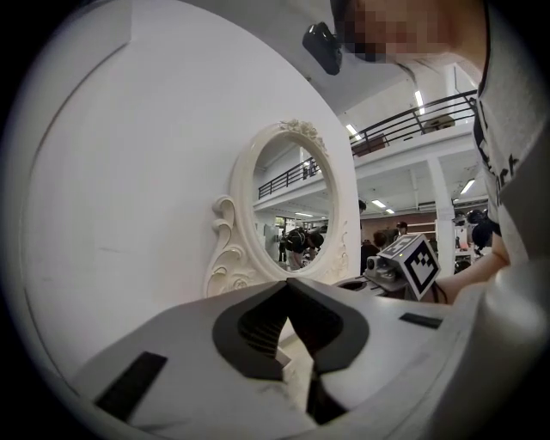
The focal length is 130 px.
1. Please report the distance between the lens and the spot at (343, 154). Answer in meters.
0.822 m.
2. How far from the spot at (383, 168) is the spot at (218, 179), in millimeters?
3007 mm.
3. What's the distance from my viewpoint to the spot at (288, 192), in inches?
19.1 in.
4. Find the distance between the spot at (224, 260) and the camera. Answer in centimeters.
31.1 cm.
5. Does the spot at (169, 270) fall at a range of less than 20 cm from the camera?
Nope.
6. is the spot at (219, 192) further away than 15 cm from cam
Yep.
